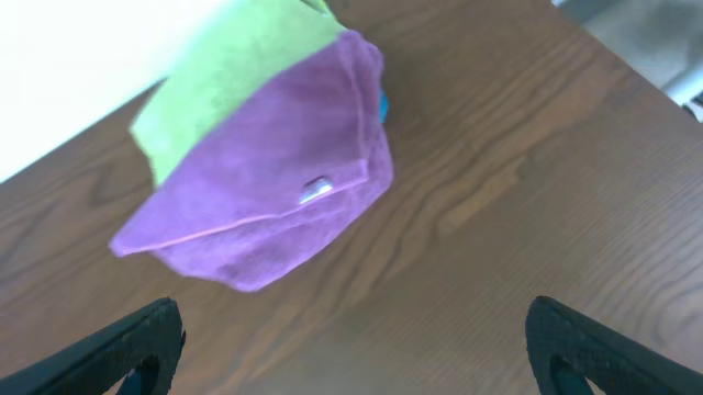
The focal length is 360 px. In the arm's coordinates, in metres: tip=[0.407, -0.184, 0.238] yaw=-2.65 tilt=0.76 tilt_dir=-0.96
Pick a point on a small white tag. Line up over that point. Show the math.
Small white tag: pixel (316, 190)
Spot straight below the gripper: (379, 319)
Error right in the image ≈ -0.049 m
Error up in the image ≈ 0.107 m
Image right, in the arm's axes = (cos(yaw), sin(yaw)) = (cos(-2.65), sin(-2.65)) = (-0.882, -0.472)
Image up, in the arm's axes = (-sin(yaw), cos(yaw)) = (0.472, -0.882)
Move = error right × image right + error up × image up = -0.049 × (-0.882, -0.472) + 0.107 × (0.472, -0.882) = (0.094, -0.071) m
Goal = tip + move = (0.407, -0.184) + (0.094, -0.071) = (0.501, -0.255) m
Distance to move = √(0.094² + (-0.071)²) = 0.118 m
Lined up before moving (within 0.02 m)? 0.118 ≥ 0.02, so no
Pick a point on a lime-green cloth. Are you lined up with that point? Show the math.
Lime-green cloth: pixel (232, 77)
Spot straight below the gripper: (379, 319)
Error right in the image ≈ -0.137 m
Error up in the image ≈ 0.225 m
Image right, in the arm's axes = (cos(yaw), sin(yaw)) = (cos(-2.65), sin(-2.65)) = (-0.882, -0.472)
Image up, in the arm's axes = (-sin(yaw), cos(yaw)) = (0.472, -0.882)
Move = error right × image right + error up × image up = -0.137 × (-0.882, -0.472) + 0.225 × (0.472, -0.882) = (0.227, -0.134) m
Goal = tip + move = (0.407, -0.184) + (0.227, -0.134) = (0.634, -0.318) m
Distance to move = √(0.227² + (-0.134)²) = 0.264 m
Lined up (within 0.02 m)? 0.264 ≥ 0.02, so no
